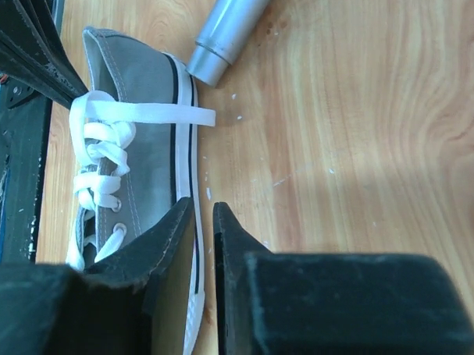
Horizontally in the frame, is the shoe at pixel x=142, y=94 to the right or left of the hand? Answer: left
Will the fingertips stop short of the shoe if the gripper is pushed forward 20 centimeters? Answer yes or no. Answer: No.
